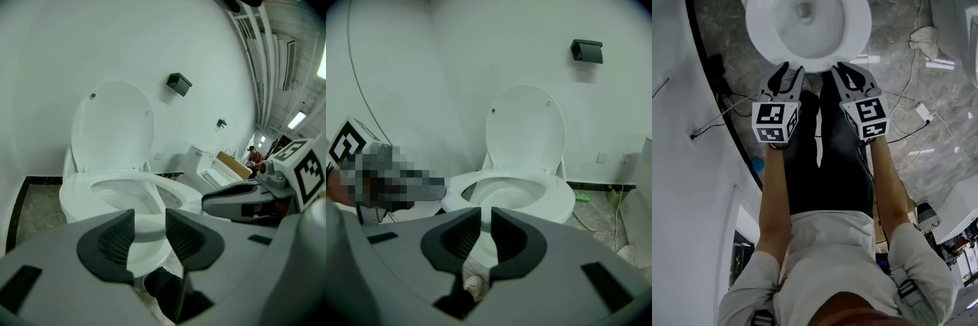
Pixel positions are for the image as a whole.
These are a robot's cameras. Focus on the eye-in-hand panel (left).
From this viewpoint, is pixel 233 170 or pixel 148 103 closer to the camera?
pixel 148 103

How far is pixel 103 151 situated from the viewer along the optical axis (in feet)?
1.242

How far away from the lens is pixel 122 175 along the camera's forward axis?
16.43 inches

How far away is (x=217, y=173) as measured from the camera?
107.8cm

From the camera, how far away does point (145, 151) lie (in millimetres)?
508

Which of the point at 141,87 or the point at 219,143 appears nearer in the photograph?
the point at 141,87

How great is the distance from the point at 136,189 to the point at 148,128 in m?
0.313

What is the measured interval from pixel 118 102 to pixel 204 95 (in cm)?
102.4

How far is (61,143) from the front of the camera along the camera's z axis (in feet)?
1.482

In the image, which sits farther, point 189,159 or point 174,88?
point 189,159

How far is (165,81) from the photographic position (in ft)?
2.099

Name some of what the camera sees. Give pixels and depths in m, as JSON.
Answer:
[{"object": "black box", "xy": [178, 82], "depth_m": 0.609}]

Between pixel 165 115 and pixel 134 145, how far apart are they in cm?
53.0

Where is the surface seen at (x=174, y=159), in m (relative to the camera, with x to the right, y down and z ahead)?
(0.155, -0.051, 1.292)

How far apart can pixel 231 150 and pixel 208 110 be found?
6.738 feet

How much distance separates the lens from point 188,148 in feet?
4.389

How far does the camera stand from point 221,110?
4.260 feet

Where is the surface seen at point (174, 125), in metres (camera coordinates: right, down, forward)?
(0.124, -0.376, 0.965)
